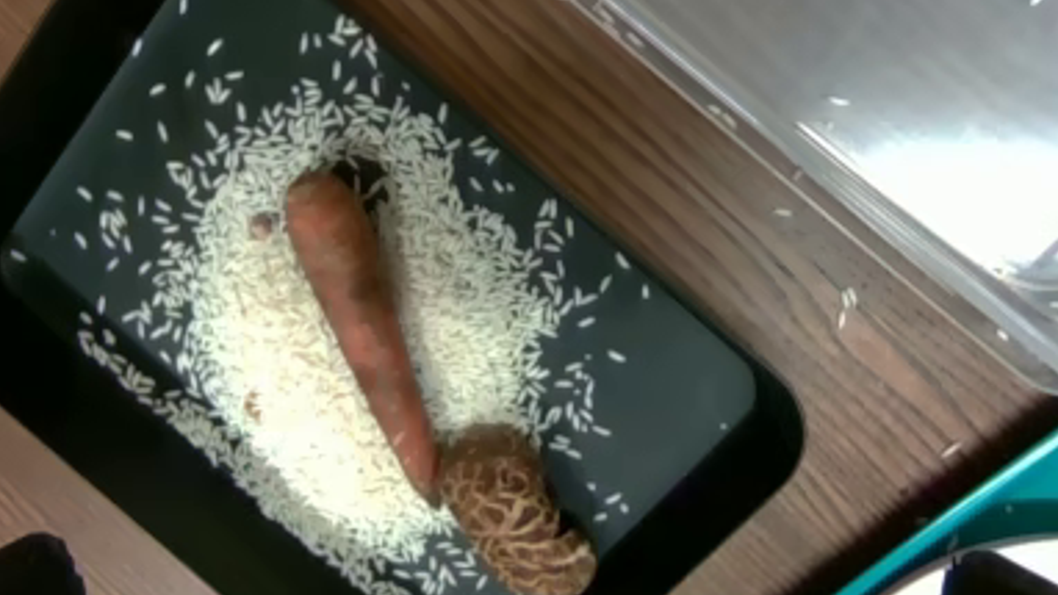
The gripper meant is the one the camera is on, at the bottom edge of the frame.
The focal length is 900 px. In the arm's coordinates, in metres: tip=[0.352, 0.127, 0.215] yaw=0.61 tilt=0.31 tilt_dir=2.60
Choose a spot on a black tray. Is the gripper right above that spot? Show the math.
Black tray: at (40, 184)
Where the gripper would land: (593, 259)
Gap right in the picture ~ -0.205 m
Gap up in the picture ~ 0.023 m
Picture right, in the arm's axes = (cos(yaw), sin(yaw)) = (cos(0.61), sin(0.61)) = (0.820, 0.573)
Picture up, in the arm's axes = (-sin(yaw), cos(yaw)) = (-0.573, 0.820)
Move = gap right * picture right + gap up * picture up = -0.205 * (0.820, 0.573) + 0.023 * (-0.573, 0.820) = (-0.181, -0.099) m
Goal = tip + move = (0.352, 0.127) + (-0.181, -0.099) = (0.171, 0.028) m
Distance to move = sqrt((-0.181)**2 + (-0.099)**2) = 0.206 m
Lined up (within 0.02 m)? 0.206 >= 0.02, so no
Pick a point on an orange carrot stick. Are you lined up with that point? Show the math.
Orange carrot stick: at (364, 333)
Where the gripper would land: (593, 259)
Gap right in the picture ~ -0.075 m
Gap up in the picture ~ -0.024 m
Picture right, in the arm's axes = (cos(yaw), sin(yaw)) = (cos(0.61), sin(0.61)) = (0.820, 0.573)
Picture up, in the arm's axes = (-sin(yaw), cos(yaw)) = (-0.573, 0.820)
Move = gap right * picture right + gap up * picture up = -0.075 * (0.820, 0.573) + (-0.024) * (-0.573, 0.820) = (-0.048, -0.063) m
Goal = tip + move = (0.352, 0.127) + (-0.048, -0.063) = (0.304, 0.064) m
Distance to move = sqrt((-0.048)**2 + (-0.063)**2) = 0.079 m
Lined up (within 0.02 m)? 0.079 >= 0.02, so no
